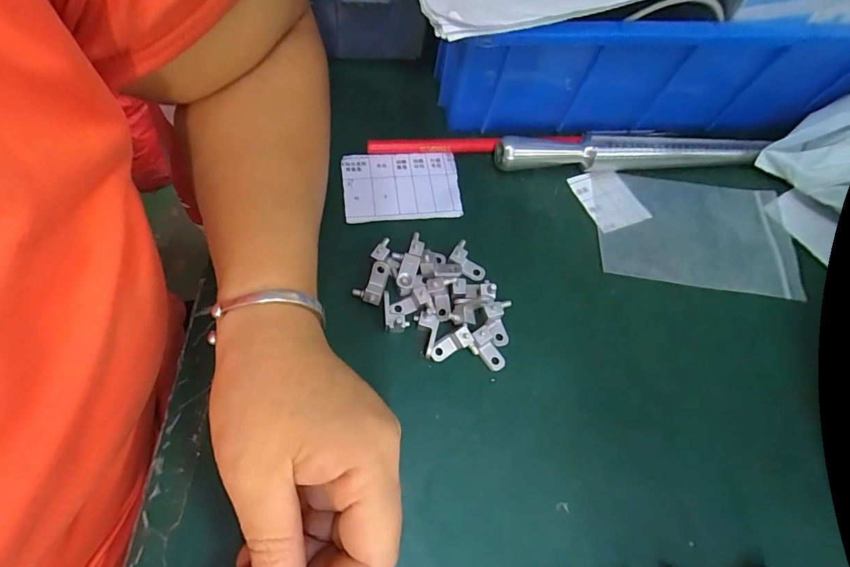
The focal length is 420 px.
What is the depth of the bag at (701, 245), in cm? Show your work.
Opposite edges: (598, 235), (798, 262)
Actual span ≈ 13.0 cm
Span in pixels = √((798 - 598)² + (262 - 235)²) = 202 px
Depth = focal length × actual span / span in pixels = 420 × 13.0 / 202 = 27.0 cm
